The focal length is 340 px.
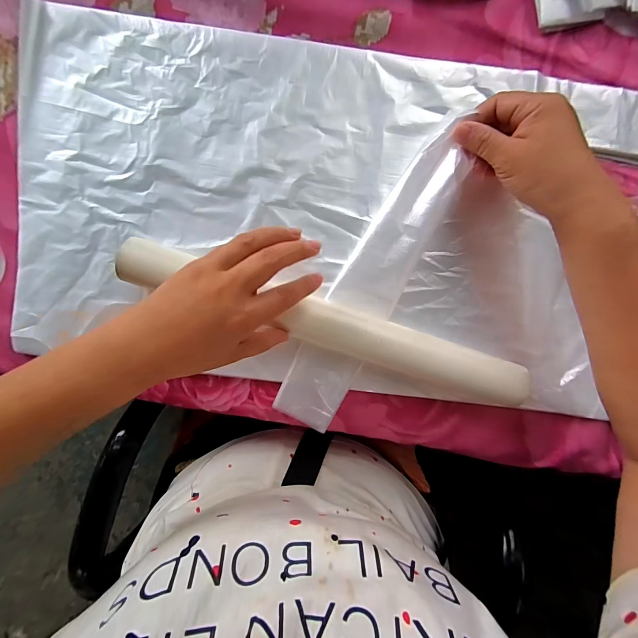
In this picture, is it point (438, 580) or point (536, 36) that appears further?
point (536, 36)

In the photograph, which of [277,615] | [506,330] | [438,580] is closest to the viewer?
[277,615]

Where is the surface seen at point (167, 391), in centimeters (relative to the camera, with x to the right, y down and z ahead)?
(-14.8, 7.1, 32.8)

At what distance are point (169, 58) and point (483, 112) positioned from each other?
0.883 feet

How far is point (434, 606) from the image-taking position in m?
0.20

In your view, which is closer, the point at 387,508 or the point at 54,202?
the point at 54,202

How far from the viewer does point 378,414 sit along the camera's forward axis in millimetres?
331

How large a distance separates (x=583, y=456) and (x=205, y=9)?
54.3 centimetres

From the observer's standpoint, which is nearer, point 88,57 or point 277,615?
point 277,615

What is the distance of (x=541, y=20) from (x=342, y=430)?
415mm

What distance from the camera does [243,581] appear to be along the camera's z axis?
20.8 cm

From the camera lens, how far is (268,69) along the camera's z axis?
295mm

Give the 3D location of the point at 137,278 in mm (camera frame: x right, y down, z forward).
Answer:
(-152, -34, 282)

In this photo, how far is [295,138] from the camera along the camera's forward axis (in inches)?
11.88

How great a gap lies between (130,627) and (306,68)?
16.21 inches

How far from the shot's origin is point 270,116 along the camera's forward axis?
30.1cm

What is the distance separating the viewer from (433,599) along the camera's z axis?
0.671ft

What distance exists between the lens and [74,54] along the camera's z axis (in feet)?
0.95

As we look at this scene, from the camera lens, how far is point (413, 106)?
30.2 cm

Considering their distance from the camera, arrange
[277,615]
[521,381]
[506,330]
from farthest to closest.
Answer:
[506,330] > [521,381] > [277,615]

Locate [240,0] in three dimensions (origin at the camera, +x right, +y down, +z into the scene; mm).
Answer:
(-68, -277, 292)

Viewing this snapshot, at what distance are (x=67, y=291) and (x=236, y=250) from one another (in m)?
0.20

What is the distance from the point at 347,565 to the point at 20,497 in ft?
3.67
